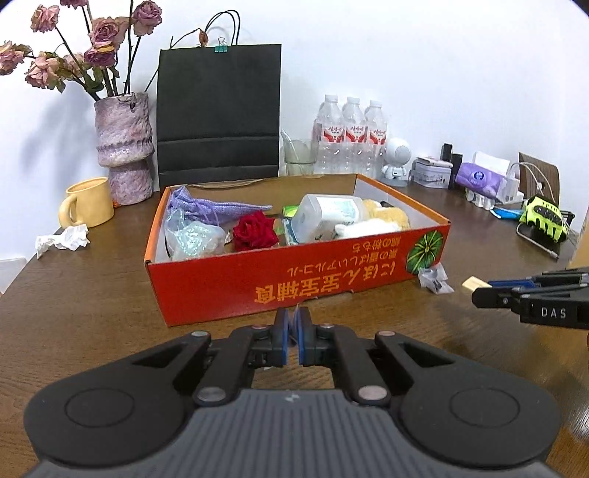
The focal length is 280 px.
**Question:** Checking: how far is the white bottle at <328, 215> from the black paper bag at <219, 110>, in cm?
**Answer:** Around 34.2cm.

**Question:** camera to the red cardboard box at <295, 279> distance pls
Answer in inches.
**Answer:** It's about 9.8in away.

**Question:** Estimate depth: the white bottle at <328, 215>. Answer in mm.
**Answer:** Roughly 322mm from the viewpoint.

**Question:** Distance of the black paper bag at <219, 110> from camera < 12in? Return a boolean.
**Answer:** false

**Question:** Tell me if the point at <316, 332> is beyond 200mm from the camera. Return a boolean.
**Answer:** false

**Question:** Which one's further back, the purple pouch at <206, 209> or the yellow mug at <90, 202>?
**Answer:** That's the yellow mug.

